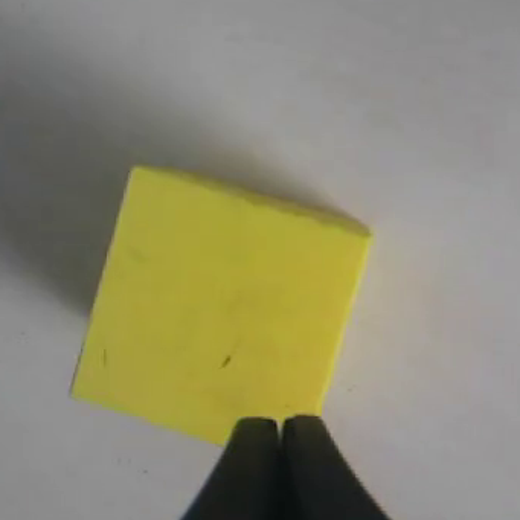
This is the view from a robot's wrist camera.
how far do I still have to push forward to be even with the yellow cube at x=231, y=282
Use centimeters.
6.2 cm
